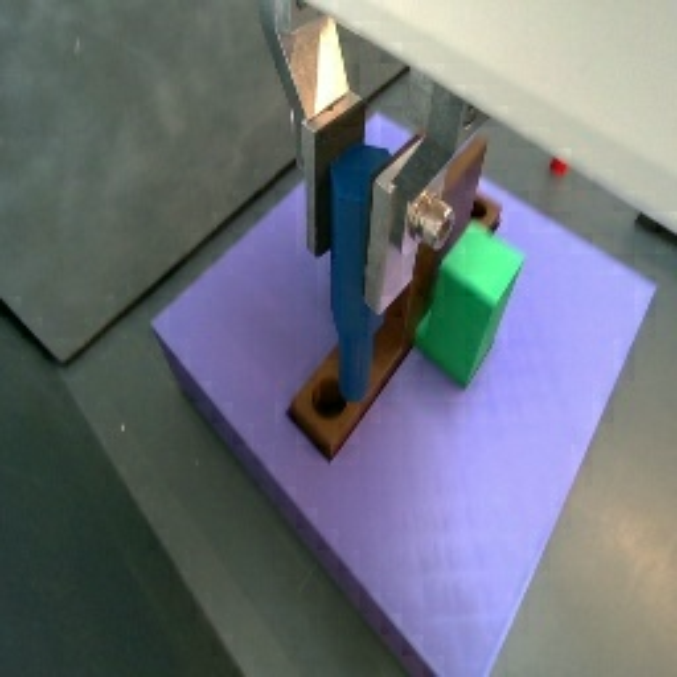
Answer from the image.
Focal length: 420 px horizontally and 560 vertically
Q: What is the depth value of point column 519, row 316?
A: 26 centimetres
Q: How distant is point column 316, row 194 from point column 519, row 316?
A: 17 centimetres
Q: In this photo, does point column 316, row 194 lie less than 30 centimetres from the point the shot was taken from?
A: yes
